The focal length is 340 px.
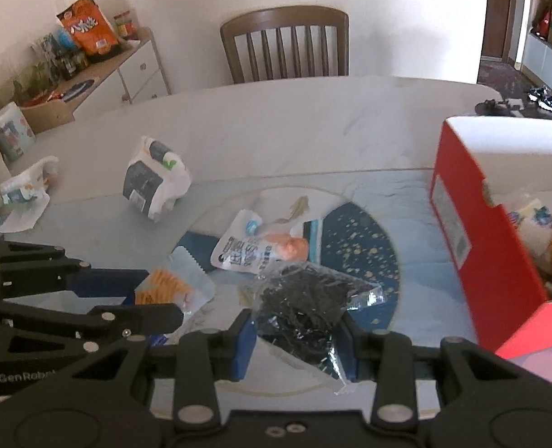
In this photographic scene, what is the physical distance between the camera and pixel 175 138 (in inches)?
21.11

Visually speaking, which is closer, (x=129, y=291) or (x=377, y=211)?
(x=129, y=291)

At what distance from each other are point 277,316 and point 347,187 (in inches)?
11.11

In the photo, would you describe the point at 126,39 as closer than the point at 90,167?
No

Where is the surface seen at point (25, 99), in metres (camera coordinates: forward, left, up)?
(0.773, 0.769, 0.385)

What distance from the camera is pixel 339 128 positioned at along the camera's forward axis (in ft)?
1.587

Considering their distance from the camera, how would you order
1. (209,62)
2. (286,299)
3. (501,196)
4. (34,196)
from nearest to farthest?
(286,299) < (501,196) < (34,196) < (209,62)

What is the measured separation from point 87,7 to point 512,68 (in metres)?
3.100

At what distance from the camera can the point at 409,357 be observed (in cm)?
7.9

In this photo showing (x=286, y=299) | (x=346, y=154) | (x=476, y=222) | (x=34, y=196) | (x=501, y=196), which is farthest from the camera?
(x=34, y=196)

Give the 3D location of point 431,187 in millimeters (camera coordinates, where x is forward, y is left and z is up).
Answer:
(350, -173, 42)

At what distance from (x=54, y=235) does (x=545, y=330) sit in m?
0.591

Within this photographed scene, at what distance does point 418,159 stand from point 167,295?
0.361 m

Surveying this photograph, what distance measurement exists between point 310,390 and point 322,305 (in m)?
0.148

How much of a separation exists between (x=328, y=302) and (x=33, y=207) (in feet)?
1.862

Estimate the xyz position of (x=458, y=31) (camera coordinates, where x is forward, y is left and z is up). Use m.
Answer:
(0.999, -0.675, 0.748)

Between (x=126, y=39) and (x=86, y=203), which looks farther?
(x=126, y=39)

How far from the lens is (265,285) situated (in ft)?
0.492

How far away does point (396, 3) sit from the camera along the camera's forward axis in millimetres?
970

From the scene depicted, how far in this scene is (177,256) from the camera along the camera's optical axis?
0.201 m

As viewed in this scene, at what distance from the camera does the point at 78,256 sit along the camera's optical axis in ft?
1.287

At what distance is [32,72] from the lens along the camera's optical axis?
0.776m

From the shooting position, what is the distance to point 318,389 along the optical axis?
24.7cm
